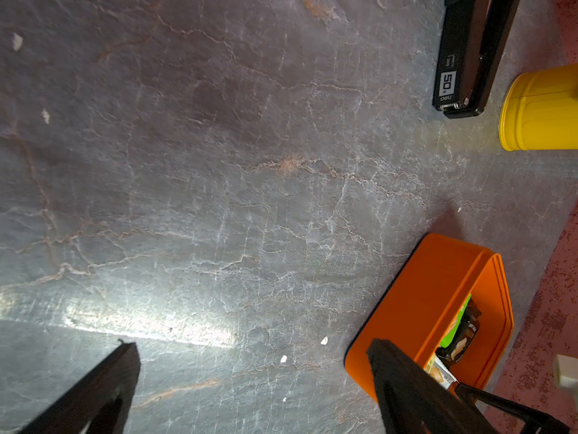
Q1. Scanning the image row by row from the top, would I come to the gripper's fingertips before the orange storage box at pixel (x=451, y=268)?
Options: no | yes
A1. no

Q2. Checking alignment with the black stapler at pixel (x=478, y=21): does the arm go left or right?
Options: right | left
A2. right

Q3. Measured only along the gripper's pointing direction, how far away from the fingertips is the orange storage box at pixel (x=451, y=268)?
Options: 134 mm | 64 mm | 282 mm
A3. 134 mm

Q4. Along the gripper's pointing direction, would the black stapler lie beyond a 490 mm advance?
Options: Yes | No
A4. No

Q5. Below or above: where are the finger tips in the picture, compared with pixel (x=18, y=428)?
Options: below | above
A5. above

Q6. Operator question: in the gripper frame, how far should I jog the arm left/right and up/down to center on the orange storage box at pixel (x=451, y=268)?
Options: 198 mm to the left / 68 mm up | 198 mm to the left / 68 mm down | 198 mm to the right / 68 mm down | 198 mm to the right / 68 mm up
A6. 198 mm to the right / 68 mm down

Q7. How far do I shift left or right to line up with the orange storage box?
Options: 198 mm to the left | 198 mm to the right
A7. 198 mm to the right

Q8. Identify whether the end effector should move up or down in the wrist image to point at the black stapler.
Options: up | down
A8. up

